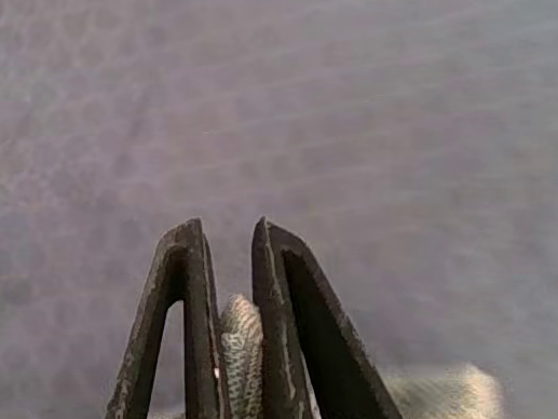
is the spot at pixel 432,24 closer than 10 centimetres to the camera nope
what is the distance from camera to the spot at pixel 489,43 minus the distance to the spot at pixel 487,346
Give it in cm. 2.3 centimetres farther.
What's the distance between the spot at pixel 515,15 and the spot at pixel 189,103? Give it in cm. About 8.0 centimetres apart.
